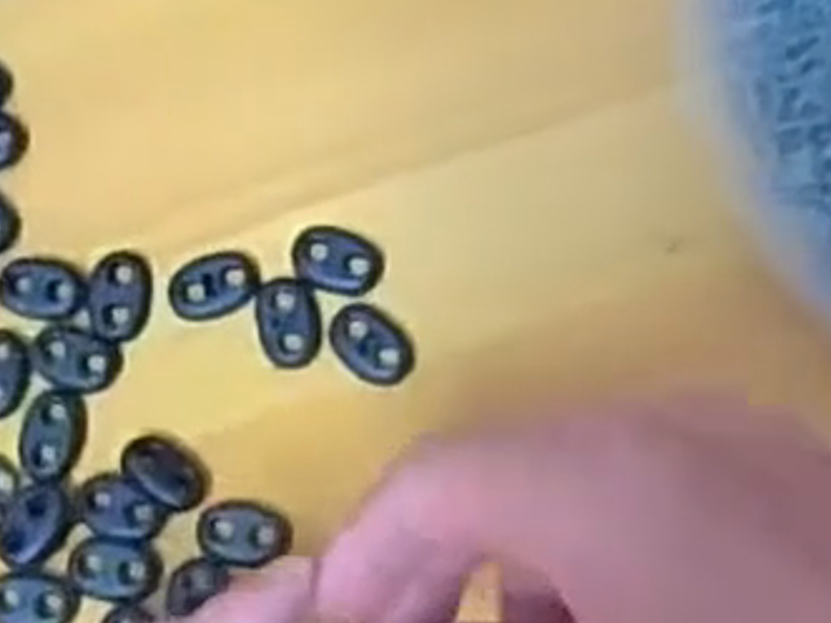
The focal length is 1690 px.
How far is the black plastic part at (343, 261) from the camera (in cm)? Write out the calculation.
Edge pixels: (291, 262), (385, 262)
Physical size ≈ 2.2 cm
Apparent size = 385 − 291 = 94 px
Distance from the camera = focal length × physical size / apparent size = 1690 × 2.2 / 94 = 39.6 cm
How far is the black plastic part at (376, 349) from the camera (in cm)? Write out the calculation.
Edge pixels: (337, 310), (407, 376)
Physical size ≈ 2.3 cm
Apparent size = √((407 − 337)² + (376 − 310)²) = 96 px
Distance from the camera = focal length × physical size / apparent size = 1690 × 2.3 / 96 = 40.5 cm
